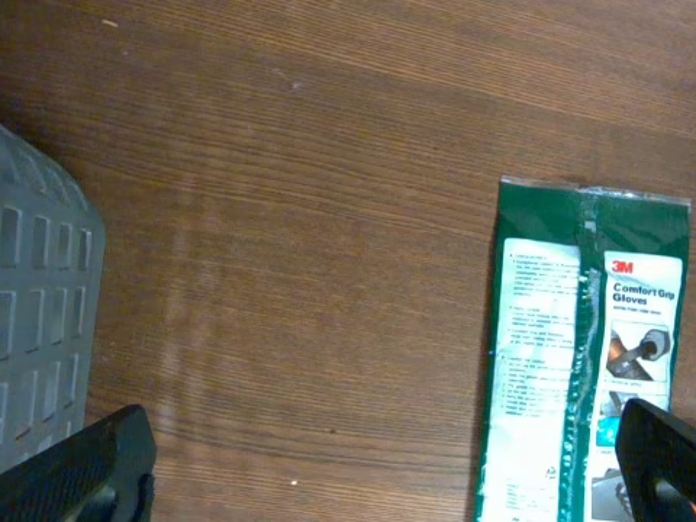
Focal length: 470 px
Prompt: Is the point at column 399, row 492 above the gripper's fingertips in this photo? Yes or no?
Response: no

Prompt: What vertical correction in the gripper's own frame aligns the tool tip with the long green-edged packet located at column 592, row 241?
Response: down 5.8 centimetres

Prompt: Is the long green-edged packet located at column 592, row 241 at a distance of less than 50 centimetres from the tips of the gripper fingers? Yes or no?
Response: yes

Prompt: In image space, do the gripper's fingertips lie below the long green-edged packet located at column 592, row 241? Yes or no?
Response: yes

